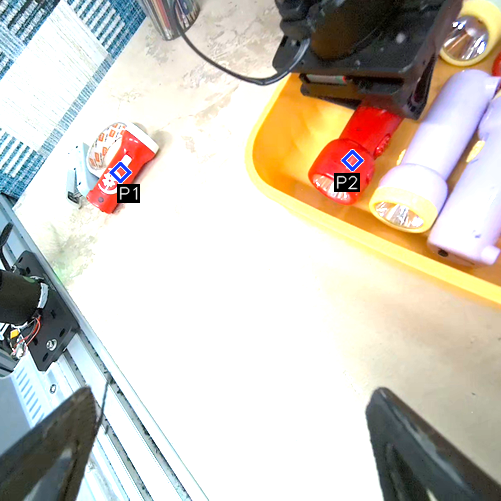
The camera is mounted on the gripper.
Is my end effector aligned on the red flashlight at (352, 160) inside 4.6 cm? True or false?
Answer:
false
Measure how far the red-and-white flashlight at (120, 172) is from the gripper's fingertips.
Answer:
~36.2 cm
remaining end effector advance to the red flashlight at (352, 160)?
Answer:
~17.7 cm
